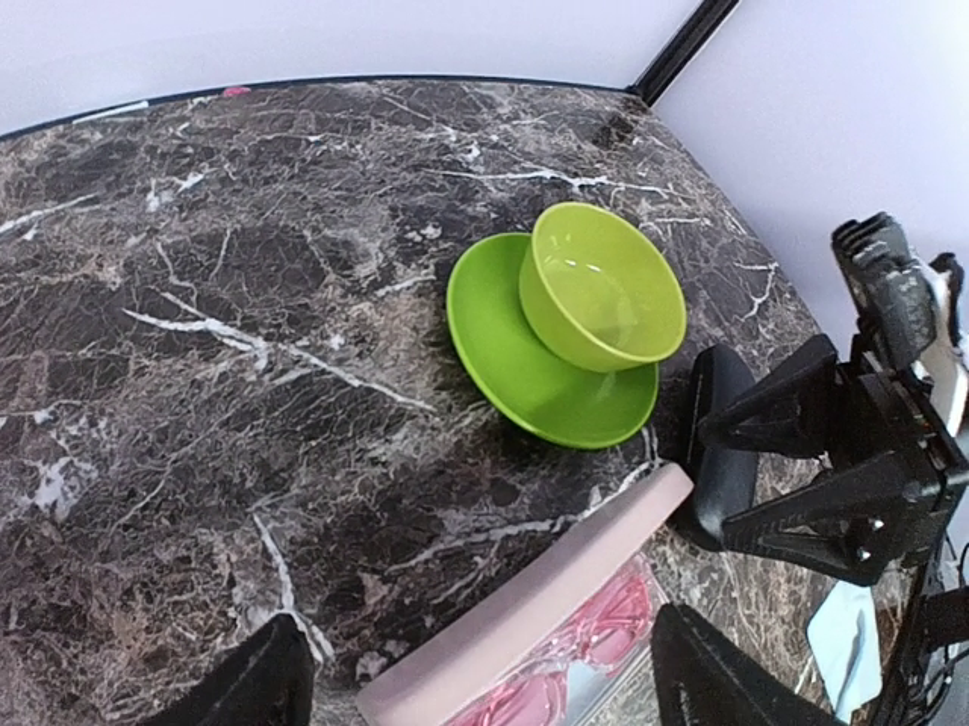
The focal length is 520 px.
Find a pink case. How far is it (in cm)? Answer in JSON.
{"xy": [470, 657], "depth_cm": 14.1}
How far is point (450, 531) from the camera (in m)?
0.243
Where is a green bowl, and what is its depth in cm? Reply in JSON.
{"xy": [600, 294], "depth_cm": 34.2}
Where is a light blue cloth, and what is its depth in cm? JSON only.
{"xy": [842, 628], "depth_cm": 32.2}
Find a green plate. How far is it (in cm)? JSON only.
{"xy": [573, 407], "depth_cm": 30.2}
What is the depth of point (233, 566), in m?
0.194
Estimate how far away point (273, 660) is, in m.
0.073
